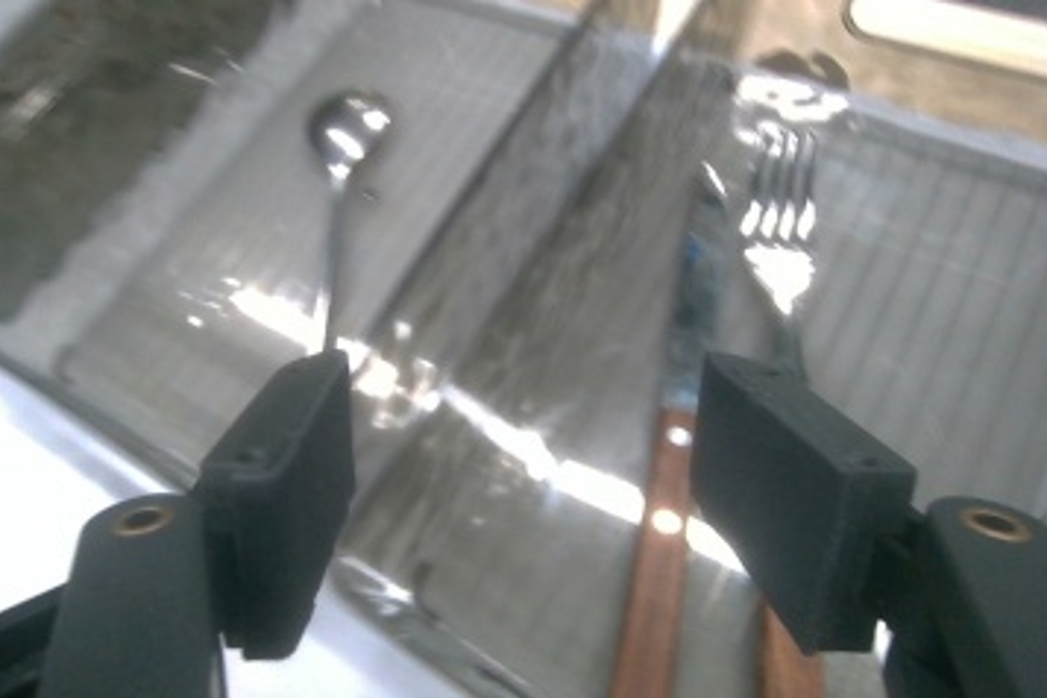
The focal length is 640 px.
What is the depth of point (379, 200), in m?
0.27
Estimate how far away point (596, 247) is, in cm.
20.7
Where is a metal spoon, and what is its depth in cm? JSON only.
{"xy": [350, 118], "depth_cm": 29.2}
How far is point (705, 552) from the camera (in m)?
0.19
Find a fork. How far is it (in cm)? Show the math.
Pixel: (778, 218)
Edge pixels: (742, 248), (810, 249)
Apparent size = √((810 − 742)² + (249 − 248)²) = 68 px
True size ≈ 2.4 cm
Distance = focal length × true size ÷ apparent size = 640 × 2.4 ÷ 68 = 22.6 cm
